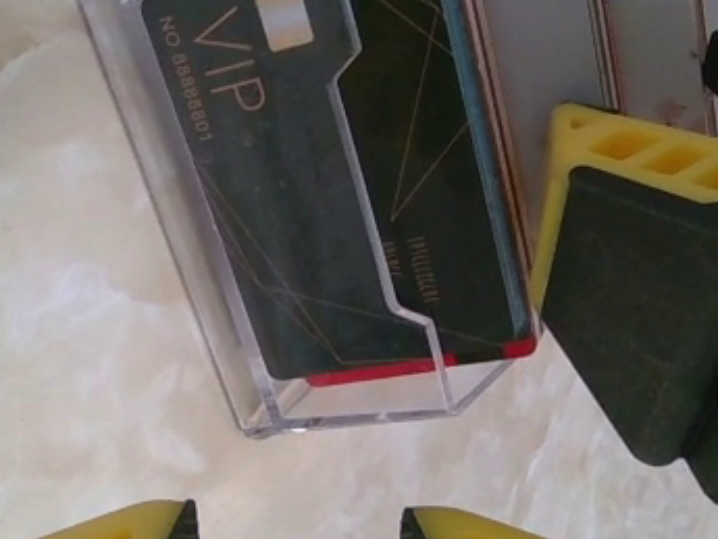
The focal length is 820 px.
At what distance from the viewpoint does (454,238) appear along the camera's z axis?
157mm

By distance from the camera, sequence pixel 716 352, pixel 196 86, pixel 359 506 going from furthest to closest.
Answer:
pixel 359 506 > pixel 196 86 > pixel 716 352

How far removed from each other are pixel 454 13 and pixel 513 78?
3.4cm

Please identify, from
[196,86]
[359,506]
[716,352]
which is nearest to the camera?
[716,352]

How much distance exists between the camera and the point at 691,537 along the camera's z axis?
1.726ft

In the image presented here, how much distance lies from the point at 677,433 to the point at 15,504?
0.381 feet

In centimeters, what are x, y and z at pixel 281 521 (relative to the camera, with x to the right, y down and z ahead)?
(-1.9, 6.1, 20.0)

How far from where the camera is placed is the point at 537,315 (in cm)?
16.6

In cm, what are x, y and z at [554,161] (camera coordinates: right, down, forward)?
(3.5, -1.9, 14.8)

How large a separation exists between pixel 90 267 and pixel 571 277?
89mm

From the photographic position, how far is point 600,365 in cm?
15.4

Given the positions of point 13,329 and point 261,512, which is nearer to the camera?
point 13,329

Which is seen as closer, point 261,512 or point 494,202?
point 494,202

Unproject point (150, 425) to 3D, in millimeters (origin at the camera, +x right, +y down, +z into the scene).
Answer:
(-43, 32, 165)

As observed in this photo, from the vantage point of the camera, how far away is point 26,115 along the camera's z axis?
0.458ft

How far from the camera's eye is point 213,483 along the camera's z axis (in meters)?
0.180

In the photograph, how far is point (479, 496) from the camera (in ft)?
0.940

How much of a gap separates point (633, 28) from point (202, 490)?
140 millimetres

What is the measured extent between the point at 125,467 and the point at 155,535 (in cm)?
8.7

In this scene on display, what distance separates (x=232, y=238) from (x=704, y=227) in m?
0.088

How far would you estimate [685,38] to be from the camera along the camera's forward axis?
0.187 metres

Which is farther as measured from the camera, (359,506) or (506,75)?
(359,506)

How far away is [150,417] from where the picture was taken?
165mm
